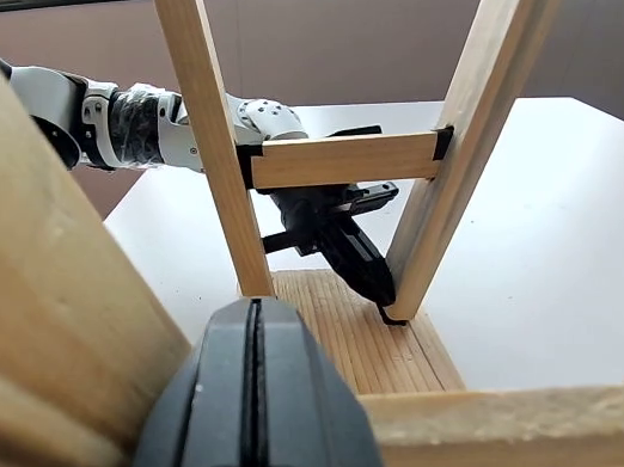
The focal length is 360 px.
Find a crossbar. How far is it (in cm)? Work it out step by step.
Pixel: (343, 160)
Edges: (251, 167), (437, 153)
Span in the image = sqrt((437 - 251)**2 + (167 - 153)**2) = 187 px
Physical span ~ 10.4 cm
Distance = focal length * physical span / span in the image = 360 * 10.4 / 187 = 20.0 cm
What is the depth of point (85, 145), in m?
0.315
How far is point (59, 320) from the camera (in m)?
0.066
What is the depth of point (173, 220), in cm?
42.1
